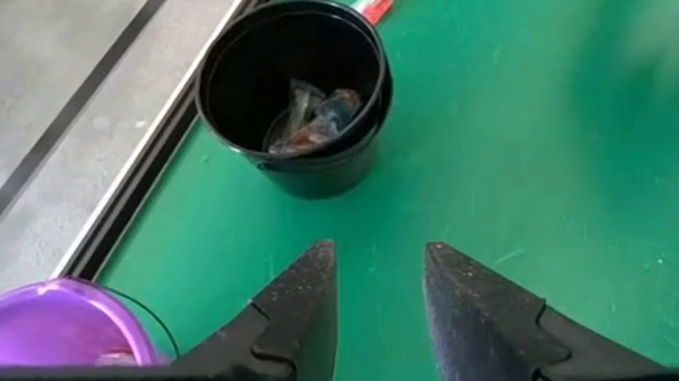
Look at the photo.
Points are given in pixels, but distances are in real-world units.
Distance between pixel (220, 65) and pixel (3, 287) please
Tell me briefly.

About 140.5 cm, straight-line.

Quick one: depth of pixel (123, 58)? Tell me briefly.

Close to 173.9 cm.

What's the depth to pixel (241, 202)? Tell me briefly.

Looks like 46.6 cm.

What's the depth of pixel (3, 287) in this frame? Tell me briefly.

144.1 cm.

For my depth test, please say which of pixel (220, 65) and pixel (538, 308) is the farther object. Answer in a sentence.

Pixel (220, 65) lies farther out.

